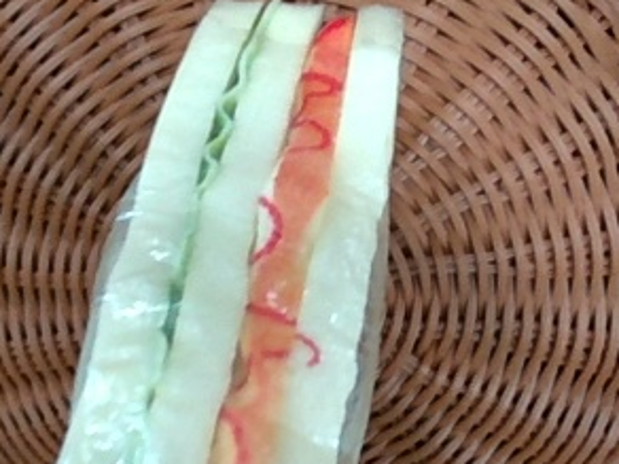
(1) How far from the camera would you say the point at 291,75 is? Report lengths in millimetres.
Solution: 180 mm
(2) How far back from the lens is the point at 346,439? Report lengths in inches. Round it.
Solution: 6 in
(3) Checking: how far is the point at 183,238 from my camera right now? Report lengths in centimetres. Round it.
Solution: 16 cm
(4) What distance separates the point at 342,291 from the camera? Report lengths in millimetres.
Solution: 155 mm
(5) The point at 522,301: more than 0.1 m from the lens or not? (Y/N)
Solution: Y
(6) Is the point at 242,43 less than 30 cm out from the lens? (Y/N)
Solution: Y
